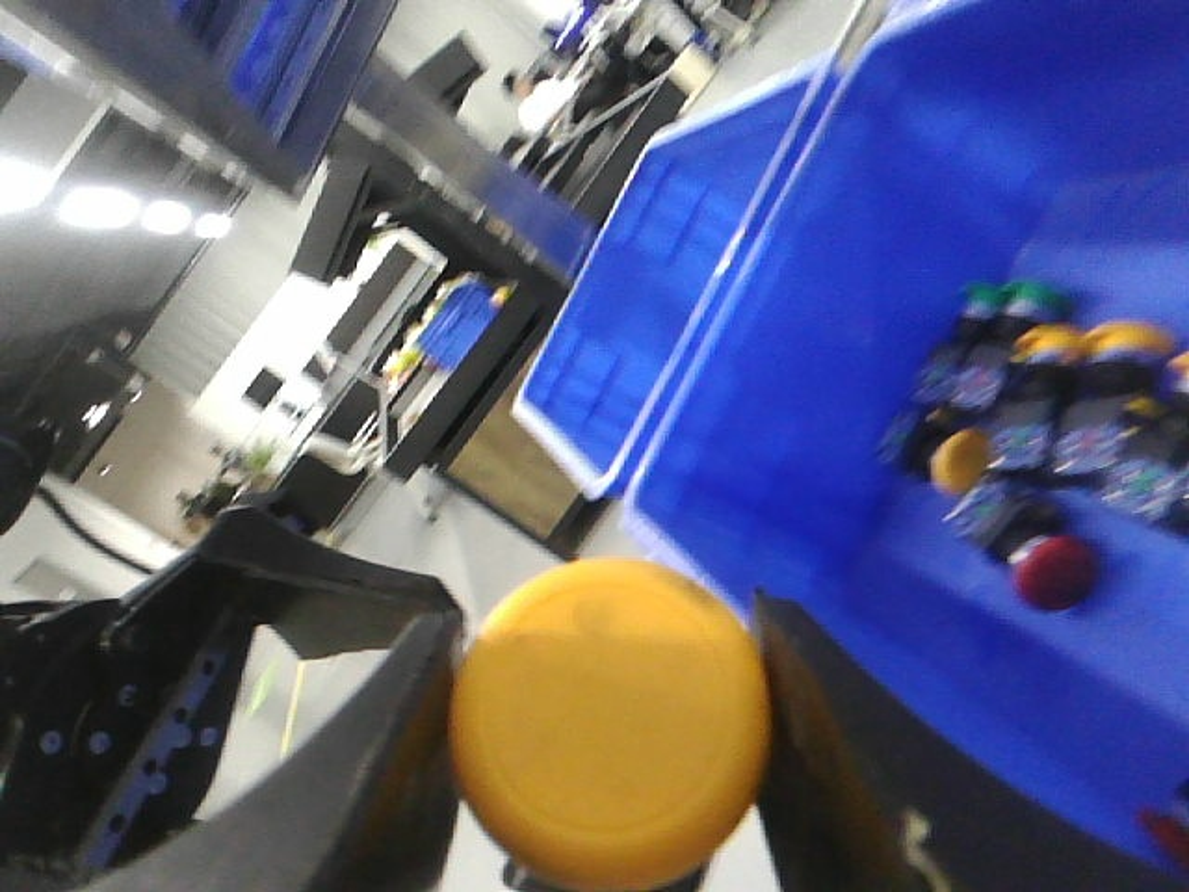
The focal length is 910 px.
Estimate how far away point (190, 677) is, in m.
0.247
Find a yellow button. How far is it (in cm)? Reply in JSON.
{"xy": [608, 710], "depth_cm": 10.5}
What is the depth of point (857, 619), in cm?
57.0
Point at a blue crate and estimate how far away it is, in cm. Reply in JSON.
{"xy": [597, 391], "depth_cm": 101.8}
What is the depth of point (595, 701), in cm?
10.6
